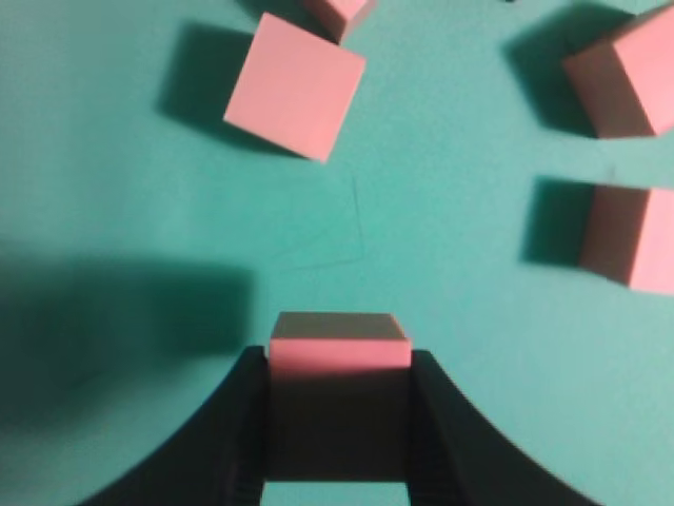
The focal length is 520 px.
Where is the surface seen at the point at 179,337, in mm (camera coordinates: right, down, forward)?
(-54, 35, 176)

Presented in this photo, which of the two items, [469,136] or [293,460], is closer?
[293,460]

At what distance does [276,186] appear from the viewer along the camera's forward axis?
0.17 metres

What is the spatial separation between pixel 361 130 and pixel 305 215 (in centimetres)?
3.4

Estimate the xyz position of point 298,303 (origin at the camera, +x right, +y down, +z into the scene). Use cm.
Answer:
(-1.4, 2.4, 17.8)

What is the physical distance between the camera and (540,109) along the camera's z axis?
176mm

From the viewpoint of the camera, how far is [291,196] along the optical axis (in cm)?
17.3

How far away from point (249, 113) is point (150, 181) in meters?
0.05

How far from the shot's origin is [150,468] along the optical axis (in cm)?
7.2

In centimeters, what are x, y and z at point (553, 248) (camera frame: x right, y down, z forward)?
(7.5, 0.5, 18.3)

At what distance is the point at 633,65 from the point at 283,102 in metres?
0.10

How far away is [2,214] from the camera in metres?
0.16

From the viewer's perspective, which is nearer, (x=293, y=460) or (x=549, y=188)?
(x=293, y=460)

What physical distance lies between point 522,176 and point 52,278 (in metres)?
0.16

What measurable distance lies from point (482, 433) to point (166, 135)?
13.0cm

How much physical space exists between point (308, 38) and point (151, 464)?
4.25 inches

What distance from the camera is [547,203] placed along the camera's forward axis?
7.10 inches

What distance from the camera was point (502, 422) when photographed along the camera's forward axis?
191 millimetres

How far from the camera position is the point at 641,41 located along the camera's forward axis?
146mm

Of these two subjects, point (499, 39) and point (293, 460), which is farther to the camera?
point (499, 39)

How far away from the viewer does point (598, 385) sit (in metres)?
0.19
